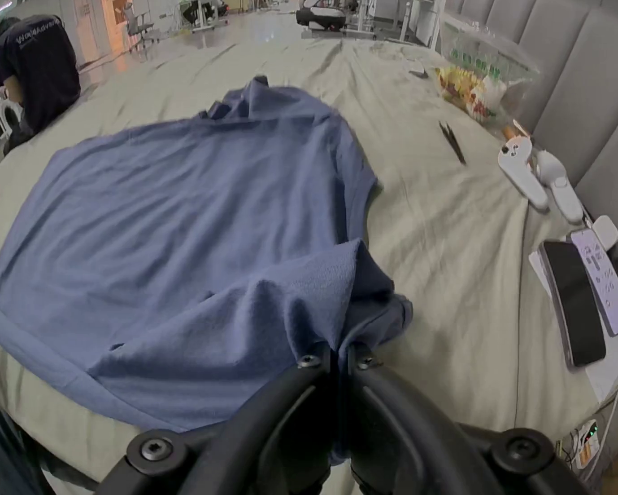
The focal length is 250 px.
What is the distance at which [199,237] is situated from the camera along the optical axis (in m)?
0.255

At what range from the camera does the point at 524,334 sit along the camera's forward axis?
18.1cm

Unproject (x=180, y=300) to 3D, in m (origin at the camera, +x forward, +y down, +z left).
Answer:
(0.219, 0.050, 0.121)

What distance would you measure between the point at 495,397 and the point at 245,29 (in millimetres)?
4900

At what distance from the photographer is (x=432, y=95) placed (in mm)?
440

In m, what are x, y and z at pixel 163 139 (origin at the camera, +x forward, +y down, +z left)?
(0.357, -0.173, 0.246)

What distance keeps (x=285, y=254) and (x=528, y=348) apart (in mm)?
261

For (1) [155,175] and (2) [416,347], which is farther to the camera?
(1) [155,175]

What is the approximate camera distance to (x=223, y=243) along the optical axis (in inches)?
9.88

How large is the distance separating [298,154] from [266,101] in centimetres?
14.5

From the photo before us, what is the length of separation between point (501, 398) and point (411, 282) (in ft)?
0.467

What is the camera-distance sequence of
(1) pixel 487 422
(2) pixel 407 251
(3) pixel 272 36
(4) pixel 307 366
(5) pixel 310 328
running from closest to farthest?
1. (4) pixel 307 366
2. (5) pixel 310 328
3. (1) pixel 487 422
4. (2) pixel 407 251
5. (3) pixel 272 36

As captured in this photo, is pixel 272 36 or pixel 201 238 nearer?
pixel 201 238

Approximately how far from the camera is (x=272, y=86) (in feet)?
1.491

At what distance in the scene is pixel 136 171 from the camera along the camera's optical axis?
1.055ft

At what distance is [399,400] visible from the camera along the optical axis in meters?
0.063

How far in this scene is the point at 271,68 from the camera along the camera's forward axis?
1.723ft

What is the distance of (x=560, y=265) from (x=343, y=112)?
394 millimetres

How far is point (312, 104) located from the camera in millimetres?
376

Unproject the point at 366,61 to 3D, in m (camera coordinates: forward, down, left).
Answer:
(0.554, -0.500, -0.140)

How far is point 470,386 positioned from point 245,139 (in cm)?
39.4

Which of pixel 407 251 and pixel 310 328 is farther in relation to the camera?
pixel 407 251

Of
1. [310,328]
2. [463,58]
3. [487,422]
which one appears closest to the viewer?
[310,328]
